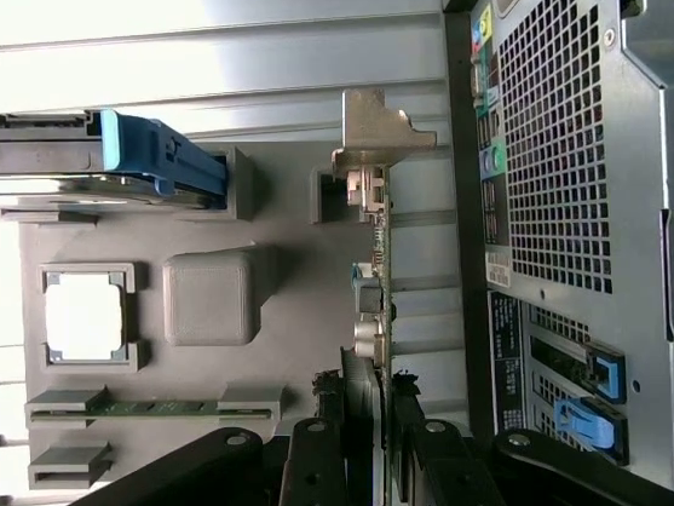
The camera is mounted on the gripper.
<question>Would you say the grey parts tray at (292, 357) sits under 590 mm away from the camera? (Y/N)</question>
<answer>Y.</answer>
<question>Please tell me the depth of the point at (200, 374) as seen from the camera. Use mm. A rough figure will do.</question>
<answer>292</answer>
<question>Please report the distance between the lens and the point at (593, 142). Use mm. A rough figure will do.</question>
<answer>155</answer>
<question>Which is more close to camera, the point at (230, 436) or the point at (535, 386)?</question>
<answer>point at (230, 436)</answer>
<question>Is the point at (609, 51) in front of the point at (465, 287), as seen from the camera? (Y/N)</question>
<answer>Y.</answer>
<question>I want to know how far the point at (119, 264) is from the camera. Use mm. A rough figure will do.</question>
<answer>276</answer>
